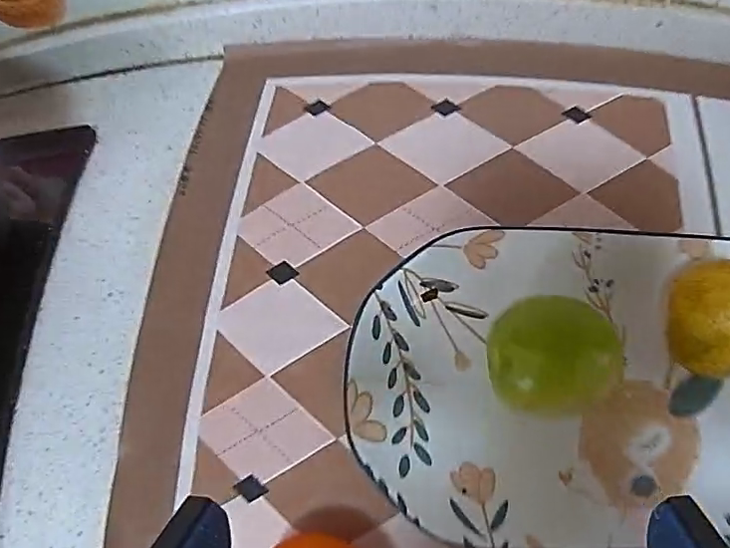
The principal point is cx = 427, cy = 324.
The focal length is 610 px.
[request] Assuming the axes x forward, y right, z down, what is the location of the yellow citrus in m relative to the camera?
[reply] (0.251, 0.126, -0.007)
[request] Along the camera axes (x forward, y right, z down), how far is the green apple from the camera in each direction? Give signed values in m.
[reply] (0.248, 0.049, 0.008)
